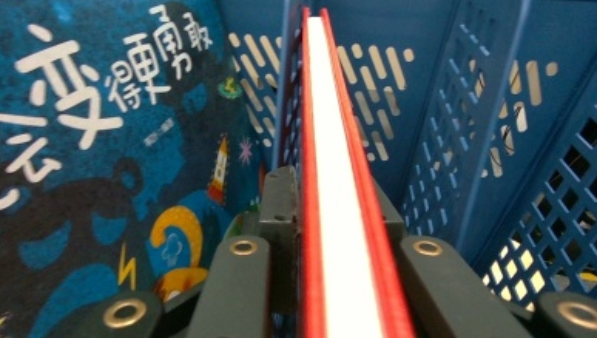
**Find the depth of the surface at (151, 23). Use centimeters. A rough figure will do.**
~15 cm

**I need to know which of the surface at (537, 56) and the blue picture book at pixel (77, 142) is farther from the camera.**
the surface at (537, 56)

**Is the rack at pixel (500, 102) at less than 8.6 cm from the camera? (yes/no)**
no

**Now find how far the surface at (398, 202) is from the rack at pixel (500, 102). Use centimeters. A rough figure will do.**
~15 cm

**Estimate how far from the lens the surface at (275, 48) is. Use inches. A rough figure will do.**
~9 in

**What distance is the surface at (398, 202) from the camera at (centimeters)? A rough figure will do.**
~27 cm

